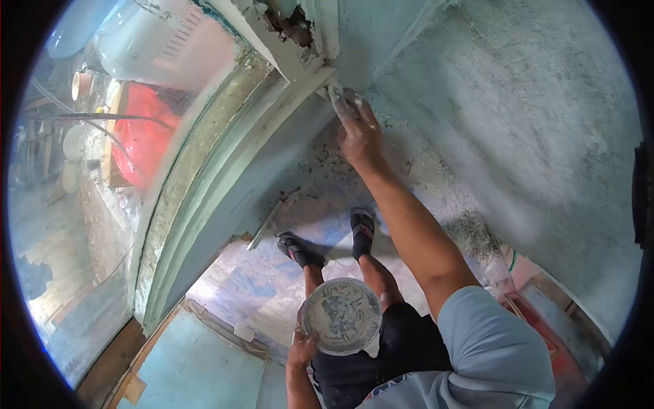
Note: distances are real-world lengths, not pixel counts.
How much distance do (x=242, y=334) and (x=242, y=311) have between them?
0.701ft

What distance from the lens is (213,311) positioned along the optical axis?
46.85 inches

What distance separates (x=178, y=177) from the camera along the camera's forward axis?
9.56 inches

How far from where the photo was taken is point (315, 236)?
104.4 cm

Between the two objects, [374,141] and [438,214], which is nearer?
[374,141]

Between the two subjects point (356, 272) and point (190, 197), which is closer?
point (190, 197)

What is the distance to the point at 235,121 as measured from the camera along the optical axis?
0.778ft

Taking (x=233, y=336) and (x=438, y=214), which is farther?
(x=233, y=336)

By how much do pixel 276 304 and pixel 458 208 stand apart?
1.21 metres

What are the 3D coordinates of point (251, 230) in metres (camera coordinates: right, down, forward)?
(-0.416, 0.184, 1.051)

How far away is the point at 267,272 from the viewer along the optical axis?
1.11 metres

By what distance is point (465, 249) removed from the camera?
40.19 inches

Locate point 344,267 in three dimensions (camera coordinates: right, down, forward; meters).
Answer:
(0.079, 0.386, 1.078)

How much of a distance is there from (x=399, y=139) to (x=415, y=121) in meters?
0.12

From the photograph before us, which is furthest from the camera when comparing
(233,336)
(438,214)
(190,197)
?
(233,336)

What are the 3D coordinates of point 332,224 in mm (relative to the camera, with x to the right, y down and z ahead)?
(15, 141, 1030)

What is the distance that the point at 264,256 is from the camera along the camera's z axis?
108.4 centimetres

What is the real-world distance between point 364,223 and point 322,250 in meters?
0.26

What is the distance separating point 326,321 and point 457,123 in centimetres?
67.2

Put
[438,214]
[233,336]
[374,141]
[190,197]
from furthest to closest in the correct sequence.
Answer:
[233,336]
[438,214]
[374,141]
[190,197]

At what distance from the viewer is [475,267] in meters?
1.06

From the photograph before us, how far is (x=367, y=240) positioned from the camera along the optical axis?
97.3 cm

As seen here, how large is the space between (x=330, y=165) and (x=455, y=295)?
79.5cm
